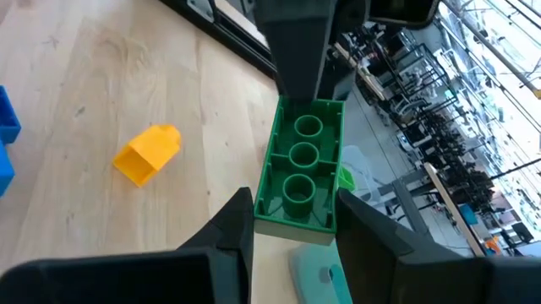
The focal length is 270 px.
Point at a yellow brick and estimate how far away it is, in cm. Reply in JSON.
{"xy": [148, 152], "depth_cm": 21.5}
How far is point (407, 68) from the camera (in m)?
4.835
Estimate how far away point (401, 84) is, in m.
4.824
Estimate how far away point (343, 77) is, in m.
0.198
